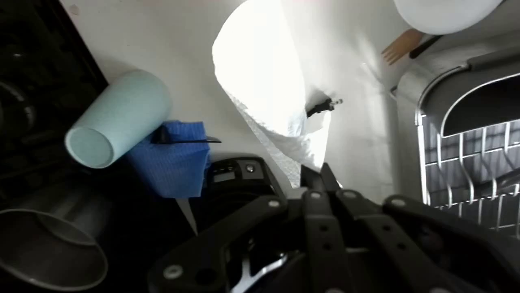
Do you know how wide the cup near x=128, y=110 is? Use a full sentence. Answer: Width-wise, the cup near x=128, y=110 comes in at 7.7 cm.
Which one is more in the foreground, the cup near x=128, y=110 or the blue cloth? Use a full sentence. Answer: In the comparison between the cup near x=128, y=110 and the blue cloth, the closer to the camera is the cup.
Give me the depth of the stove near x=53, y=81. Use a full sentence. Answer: From the viewpoint of this photo, the stove near x=53, y=81 is 45.4 cm away.
